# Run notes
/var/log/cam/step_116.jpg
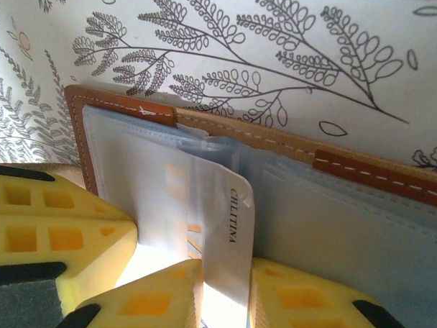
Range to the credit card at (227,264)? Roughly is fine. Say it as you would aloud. Three inches.
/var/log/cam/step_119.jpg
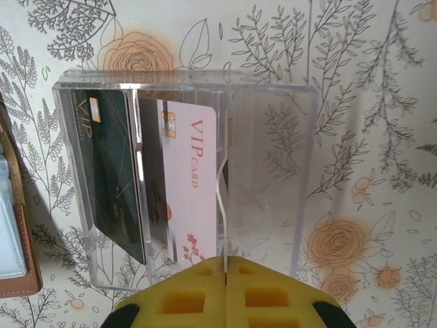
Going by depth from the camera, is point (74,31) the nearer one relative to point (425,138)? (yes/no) Yes.
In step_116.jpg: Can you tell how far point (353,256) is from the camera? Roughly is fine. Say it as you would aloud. Three inches.
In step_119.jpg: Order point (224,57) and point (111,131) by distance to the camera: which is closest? Point (111,131).
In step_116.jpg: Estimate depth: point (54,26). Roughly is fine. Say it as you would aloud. Four inches.
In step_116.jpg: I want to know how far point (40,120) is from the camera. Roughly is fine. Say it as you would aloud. Six inches.
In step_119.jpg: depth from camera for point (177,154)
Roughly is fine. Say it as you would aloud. Five inches.
